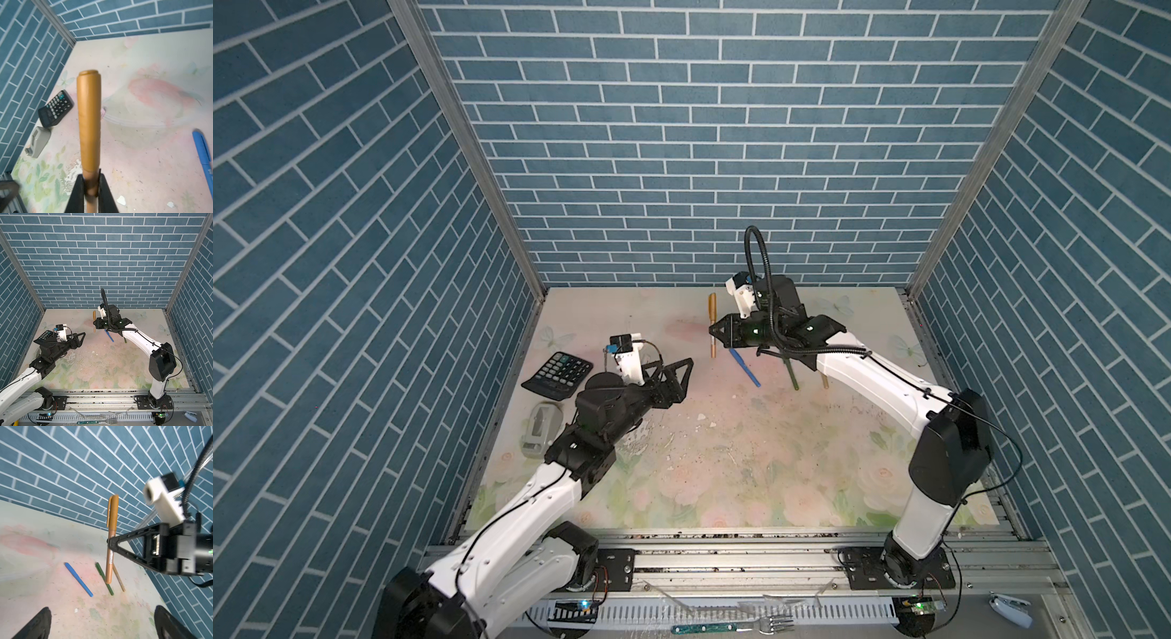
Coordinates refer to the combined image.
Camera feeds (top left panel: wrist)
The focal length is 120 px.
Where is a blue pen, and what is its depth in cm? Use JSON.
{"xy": [207, 170], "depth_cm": 21.9}
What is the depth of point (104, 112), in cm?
39.2
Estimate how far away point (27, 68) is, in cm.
55.2
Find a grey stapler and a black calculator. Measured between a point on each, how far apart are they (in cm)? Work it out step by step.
Grey stapler: pixel (38, 141), depth ≈ 47.7 cm
Black calculator: pixel (56, 108), depth ≈ 50.7 cm
Gap across the image ≈ 13.5 cm
Depth gap = 50.7 - 47.7 = 3.0 cm
Distance = √(gap across the image² + depth gap²) = √(13.5² + 3.0²) = 13.8 cm
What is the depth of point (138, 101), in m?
0.342
